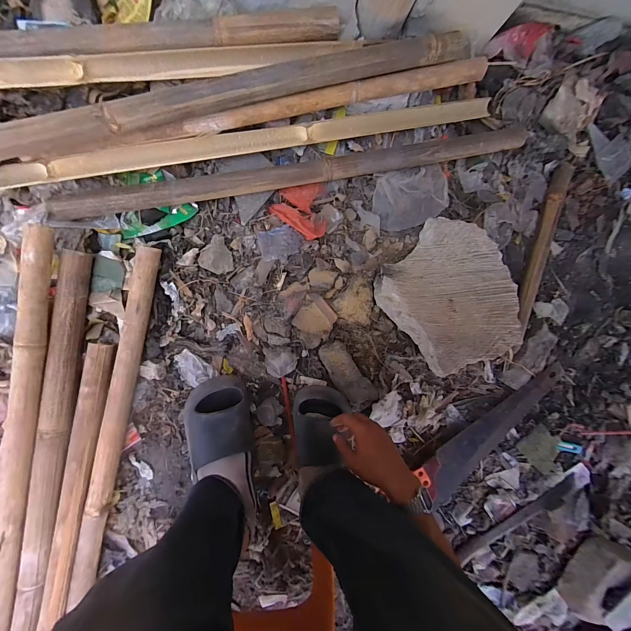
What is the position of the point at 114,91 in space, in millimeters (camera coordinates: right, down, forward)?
(-373, -418, 567)

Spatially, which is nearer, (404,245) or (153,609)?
(153,609)

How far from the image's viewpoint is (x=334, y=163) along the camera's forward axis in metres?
0.589

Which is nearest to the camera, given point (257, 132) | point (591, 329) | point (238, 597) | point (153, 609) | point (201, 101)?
point (153, 609)

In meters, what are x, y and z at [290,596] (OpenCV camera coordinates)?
(-0.055, 0.614, 0.665)

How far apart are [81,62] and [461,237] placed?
0.719m

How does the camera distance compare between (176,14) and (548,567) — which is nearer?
(176,14)

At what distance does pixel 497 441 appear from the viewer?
0.715m

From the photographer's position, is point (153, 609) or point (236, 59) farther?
point (236, 59)

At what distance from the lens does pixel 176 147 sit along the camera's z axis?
56.2cm

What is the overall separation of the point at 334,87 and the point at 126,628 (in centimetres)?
71.8

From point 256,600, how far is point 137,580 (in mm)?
612

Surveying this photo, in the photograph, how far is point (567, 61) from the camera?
61.3 centimetres

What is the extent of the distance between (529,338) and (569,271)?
0.590ft

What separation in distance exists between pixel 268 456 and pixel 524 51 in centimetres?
95.5

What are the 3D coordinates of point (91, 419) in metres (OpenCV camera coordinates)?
(-0.405, 0.189, 0.552)

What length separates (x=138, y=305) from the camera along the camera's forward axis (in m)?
0.552

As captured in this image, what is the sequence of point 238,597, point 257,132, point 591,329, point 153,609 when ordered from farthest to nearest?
1. point 591,329
2. point 238,597
3. point 257,132
4. point 153,609

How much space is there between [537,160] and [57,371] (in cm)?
101.8

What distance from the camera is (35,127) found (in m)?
0.463

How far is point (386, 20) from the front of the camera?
53.1 centimetres

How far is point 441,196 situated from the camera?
62.4cm

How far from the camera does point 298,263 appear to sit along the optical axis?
0.626 meters
